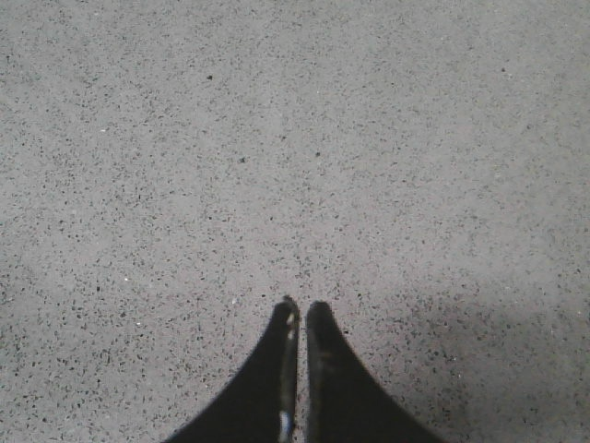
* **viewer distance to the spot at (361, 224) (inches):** 13.1
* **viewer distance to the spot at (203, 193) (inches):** 13.7
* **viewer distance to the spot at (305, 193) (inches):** 13.6
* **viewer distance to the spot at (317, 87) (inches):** 15.5
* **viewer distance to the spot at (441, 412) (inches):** 10.8
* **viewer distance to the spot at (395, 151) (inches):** 14.3
